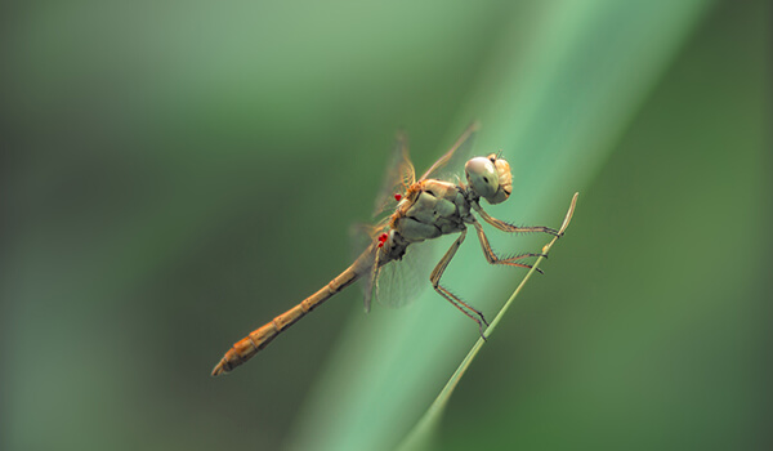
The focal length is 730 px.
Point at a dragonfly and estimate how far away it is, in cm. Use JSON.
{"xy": [410, 230], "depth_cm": 7.9}
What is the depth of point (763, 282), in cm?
5.9
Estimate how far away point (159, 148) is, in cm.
9.0
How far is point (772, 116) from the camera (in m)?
0.059
